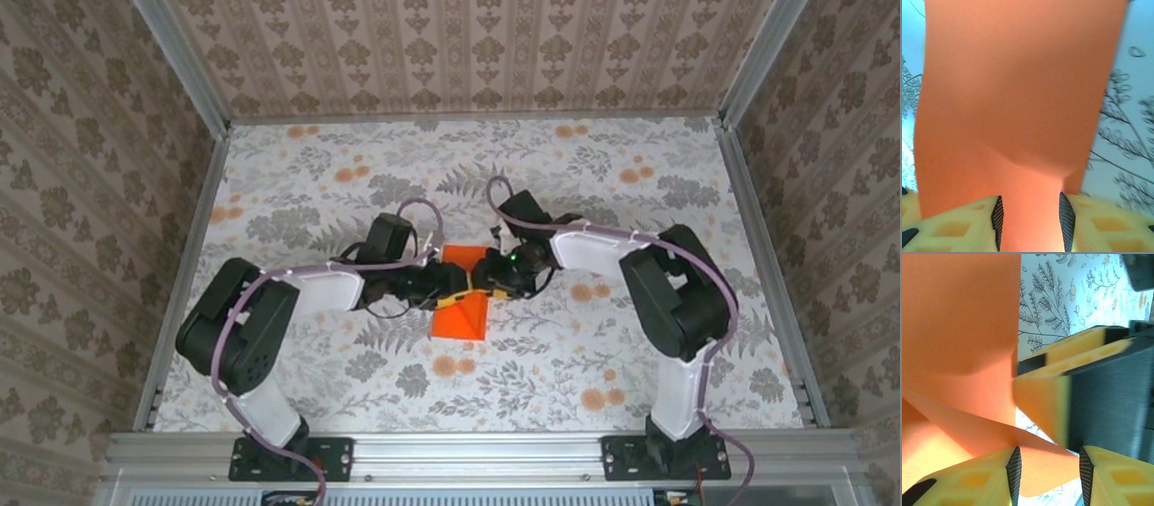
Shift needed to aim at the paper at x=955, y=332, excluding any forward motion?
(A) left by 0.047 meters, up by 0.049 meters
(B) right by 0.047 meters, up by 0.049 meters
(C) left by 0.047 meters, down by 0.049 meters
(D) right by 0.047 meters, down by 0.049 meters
(A) left by 0.047 meters, up by 0.049 meters
